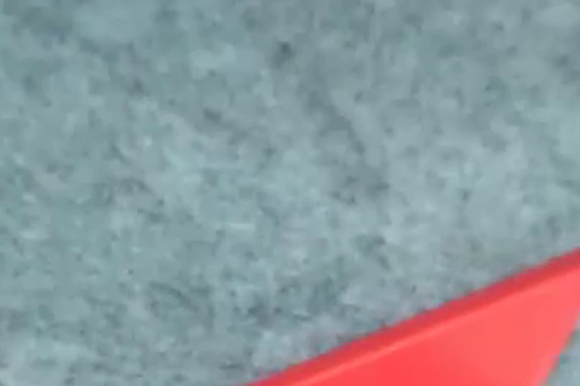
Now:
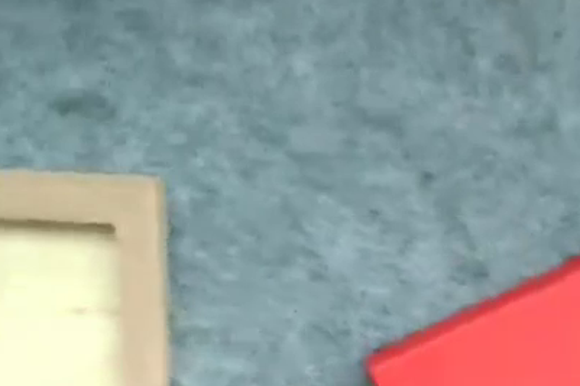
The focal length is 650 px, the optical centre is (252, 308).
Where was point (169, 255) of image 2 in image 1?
out of view
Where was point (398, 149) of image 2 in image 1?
[236, 23]
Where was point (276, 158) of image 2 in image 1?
[66, 56]
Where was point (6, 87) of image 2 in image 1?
out of view
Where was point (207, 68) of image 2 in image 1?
out of view
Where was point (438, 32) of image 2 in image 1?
out of view
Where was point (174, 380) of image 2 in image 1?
out of view
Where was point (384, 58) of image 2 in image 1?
out of view
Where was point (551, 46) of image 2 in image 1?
out of view
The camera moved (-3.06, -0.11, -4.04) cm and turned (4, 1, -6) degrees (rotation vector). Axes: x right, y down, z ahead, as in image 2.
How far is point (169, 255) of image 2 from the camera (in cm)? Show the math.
In image 1: out of view, so can't triangulate
Depth by eye ≈ 14.6 cm
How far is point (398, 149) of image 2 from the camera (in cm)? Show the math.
In image 1: (236, 23)
Lens distortion: small
Corrected for the turn = (236, 23) rotated by (-4, -1, 6) degrees = (252, 75)
Parallax in x = 252 − 398 = -146 px
Pixels from centre = 252 − 252 = 0 px
Depth = (focal length × move right − pixels from centre × move ahead) / parallax = (650 × (-3.06) − 0 × (-4.04)) / (-146) = (-1989 − 0) / (-146) = -1989 / (-146) = 13.6 cm
